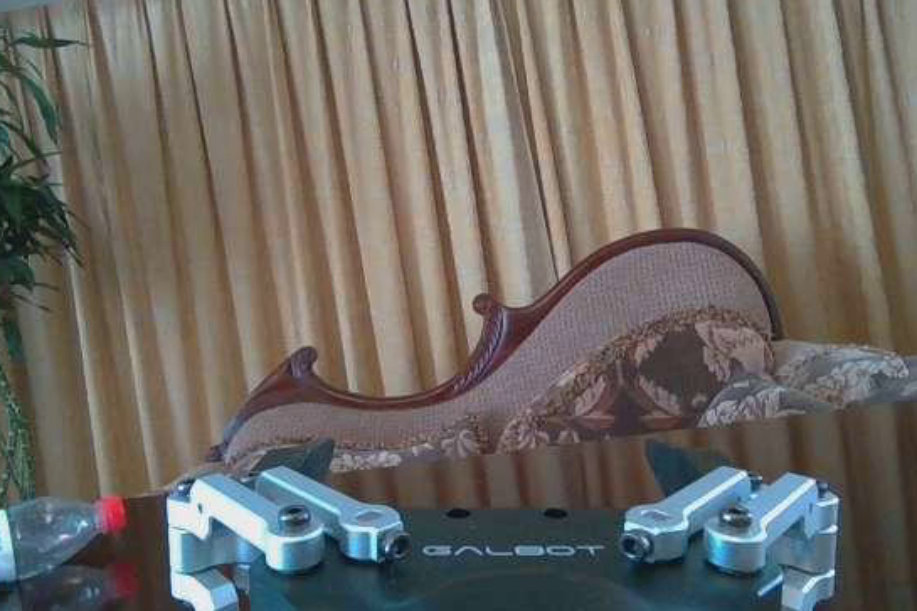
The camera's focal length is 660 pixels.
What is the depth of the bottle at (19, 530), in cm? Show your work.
Physical span ≈ 6.2 cm
Endpoints: (13, 506), (32, 576)
Apparent span = √((32 − 13)² + (576 − 506)²) = 73 px
Distance = focal length × physical span / apparent span = 660 × 6.2 / 73 = 56.1 cm
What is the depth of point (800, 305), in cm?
236.3
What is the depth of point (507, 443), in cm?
164.5
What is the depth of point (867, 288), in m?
2.290
